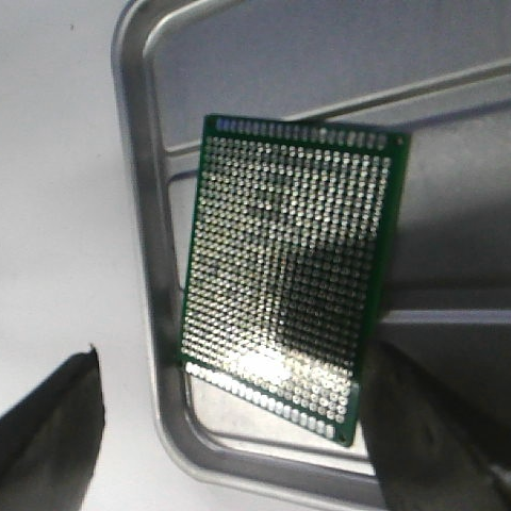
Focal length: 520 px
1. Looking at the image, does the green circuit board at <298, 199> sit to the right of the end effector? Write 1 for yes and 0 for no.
1
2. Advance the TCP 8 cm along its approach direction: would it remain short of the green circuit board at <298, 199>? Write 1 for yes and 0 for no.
0
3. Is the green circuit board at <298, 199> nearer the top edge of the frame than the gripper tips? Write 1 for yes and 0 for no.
1
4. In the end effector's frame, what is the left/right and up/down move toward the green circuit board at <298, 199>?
right: 1.7 cm; up: 3.4 cm
